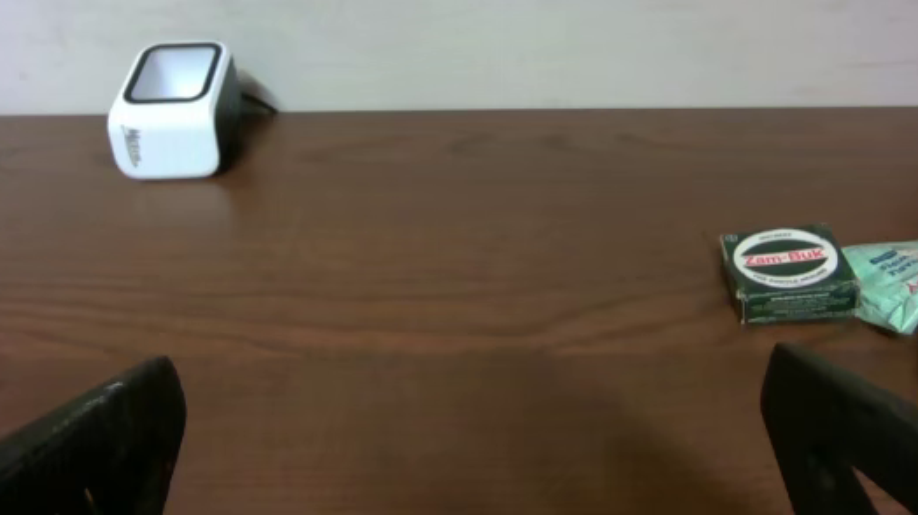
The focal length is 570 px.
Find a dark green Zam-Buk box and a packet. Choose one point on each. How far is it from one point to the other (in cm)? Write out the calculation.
Dark green Zam-Buk box: at (792, 279), depth: about 33.3 cm
Packet: at (913, 272), depth: about 33.8 cm
Gap across the image: about 7.6 cm
Depth gap = 33.8 - 33.3 = 0.5 cm
Distance = sqrt(gap across the image^2 + depth gap^2) = sqrt(7.6^2 + 0.5^2) = 7.6 cm
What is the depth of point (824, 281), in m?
0.33
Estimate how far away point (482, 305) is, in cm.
35.7
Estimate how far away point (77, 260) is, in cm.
40.3
